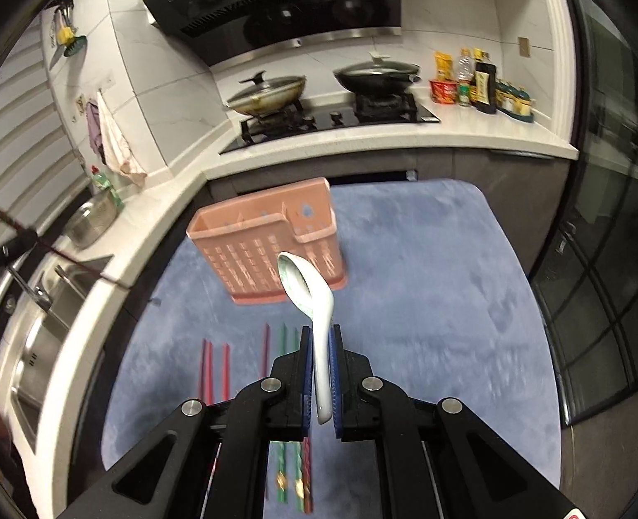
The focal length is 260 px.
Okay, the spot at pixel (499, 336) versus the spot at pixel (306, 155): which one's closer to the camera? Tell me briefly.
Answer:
Pretty sure it's the spot at pixel (499, 336).
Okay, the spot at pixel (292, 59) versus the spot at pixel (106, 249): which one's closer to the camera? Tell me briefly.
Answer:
Pretty sure it's the spot at pixel (106, 249).
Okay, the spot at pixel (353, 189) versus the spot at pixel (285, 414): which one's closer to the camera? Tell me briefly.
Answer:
Pretty sure it's the spot at pixel (285, 414).
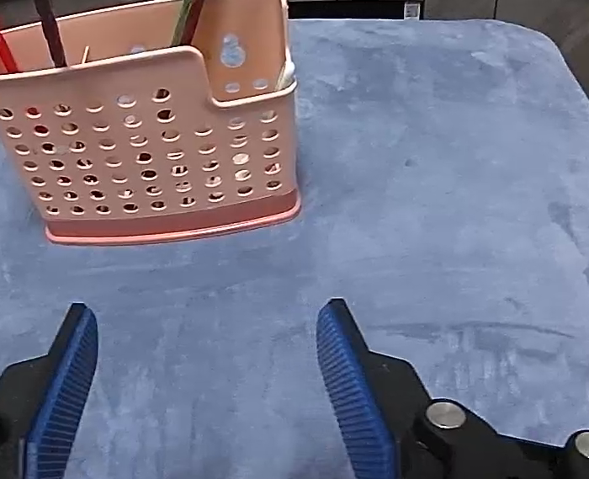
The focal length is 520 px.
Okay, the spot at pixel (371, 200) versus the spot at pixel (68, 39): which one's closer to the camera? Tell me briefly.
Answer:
Pretty sure it's the spot at pixel (68, 39).
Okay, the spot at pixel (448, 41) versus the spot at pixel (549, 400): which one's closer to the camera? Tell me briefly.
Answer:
Pretty sure it's the spot at pixel (549, 400).
